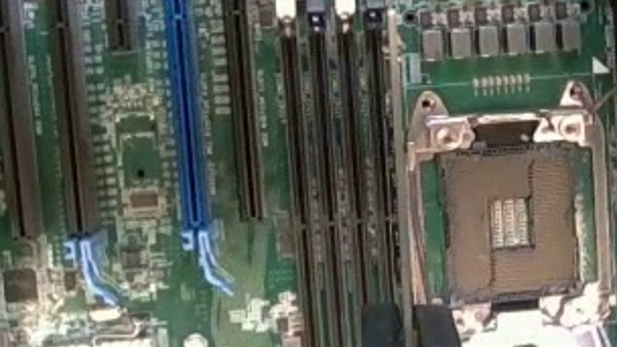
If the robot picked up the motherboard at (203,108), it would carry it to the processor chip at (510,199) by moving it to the right in the frame.
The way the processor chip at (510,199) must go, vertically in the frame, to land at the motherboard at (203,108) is up.
